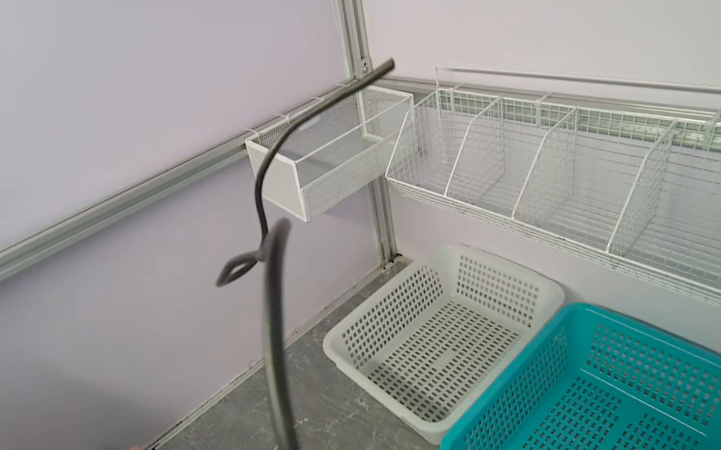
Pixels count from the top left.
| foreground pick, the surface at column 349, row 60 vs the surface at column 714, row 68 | surface at column 714, row 68 |
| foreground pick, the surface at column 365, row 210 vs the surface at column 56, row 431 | surface at column 56, row 431 |
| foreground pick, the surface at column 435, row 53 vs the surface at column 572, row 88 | surface at column 572, row 88 |
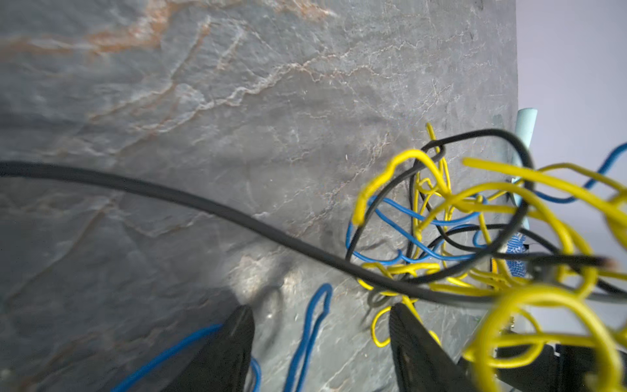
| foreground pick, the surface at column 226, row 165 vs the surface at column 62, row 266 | surface at column 62, row 266 |
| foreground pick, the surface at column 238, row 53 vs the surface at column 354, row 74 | surface at column 238, row 53 |
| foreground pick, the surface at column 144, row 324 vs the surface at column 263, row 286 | surface at column 144, row 324 |
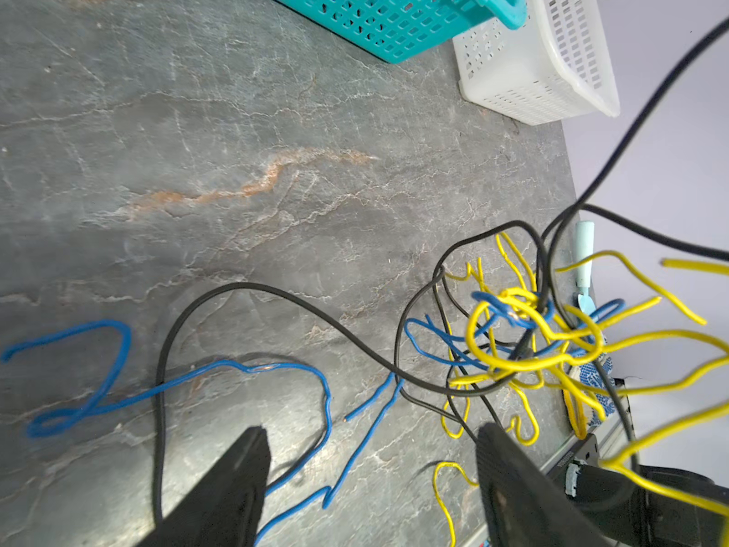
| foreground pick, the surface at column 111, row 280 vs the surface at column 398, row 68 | surface at column 111, row 280 |
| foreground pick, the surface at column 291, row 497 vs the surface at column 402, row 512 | surface at column 291, row 497 |
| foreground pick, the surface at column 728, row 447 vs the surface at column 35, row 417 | surface at column 35, row 417 |
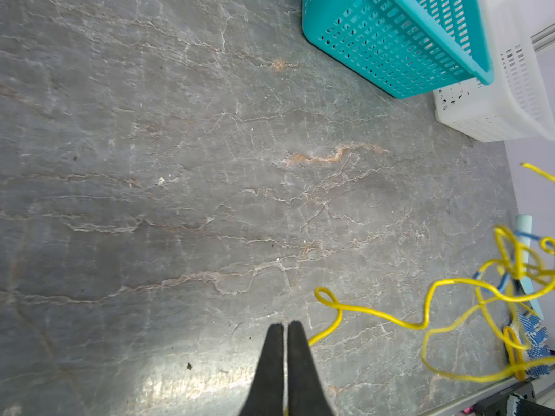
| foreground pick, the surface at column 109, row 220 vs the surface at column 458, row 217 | surface at column 109, row 220 |
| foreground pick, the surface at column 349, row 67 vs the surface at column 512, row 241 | surface at column 349, row 67 |
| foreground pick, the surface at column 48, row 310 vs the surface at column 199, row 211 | surface at column 48, row 310 |
